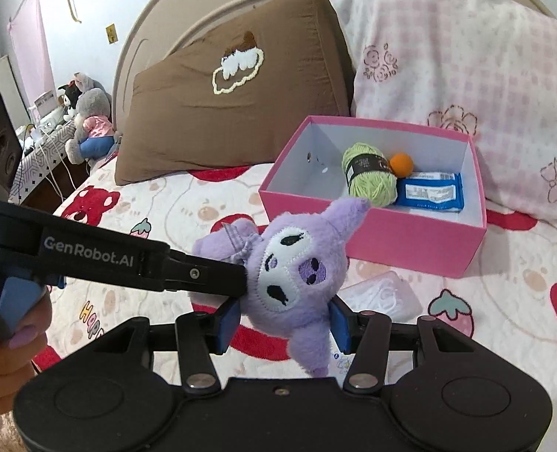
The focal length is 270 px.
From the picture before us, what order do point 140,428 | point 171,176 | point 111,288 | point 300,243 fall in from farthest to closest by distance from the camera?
point 171,176, point 111,288, point 300,243, point 140,428

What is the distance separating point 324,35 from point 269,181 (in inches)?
11.21

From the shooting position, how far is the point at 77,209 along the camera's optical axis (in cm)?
56.3

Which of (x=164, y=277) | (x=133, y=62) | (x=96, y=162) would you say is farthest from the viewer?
(x=96, y=162)

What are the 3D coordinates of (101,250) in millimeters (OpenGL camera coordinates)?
(-62, -8, -82)

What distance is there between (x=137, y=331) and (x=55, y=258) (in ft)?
0.125

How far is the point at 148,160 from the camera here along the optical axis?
1.816 feet

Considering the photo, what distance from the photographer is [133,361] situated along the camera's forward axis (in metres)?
0.060

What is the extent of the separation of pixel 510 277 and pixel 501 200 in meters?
0.140

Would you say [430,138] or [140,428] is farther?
[430,138]

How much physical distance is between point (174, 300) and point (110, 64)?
38.92 inches

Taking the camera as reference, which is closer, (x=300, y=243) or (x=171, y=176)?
(x=300, y=243)

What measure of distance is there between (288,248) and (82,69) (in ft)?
4.422

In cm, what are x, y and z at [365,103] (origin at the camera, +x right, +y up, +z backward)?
(14.3, 20.4, -40.9)

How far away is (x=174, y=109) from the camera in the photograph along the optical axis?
524 millimetres

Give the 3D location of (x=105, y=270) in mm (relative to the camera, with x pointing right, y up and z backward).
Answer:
(-62, -15, -84)

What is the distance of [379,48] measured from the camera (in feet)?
1.110

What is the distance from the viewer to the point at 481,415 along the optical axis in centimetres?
3.5

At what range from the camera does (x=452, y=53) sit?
0.932 ft

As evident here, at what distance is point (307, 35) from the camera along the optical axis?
37.5 cm

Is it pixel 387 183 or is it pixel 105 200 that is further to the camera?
pixel 105 200

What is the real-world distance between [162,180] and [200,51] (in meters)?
0.303

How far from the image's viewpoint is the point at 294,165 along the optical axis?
38.7 cm
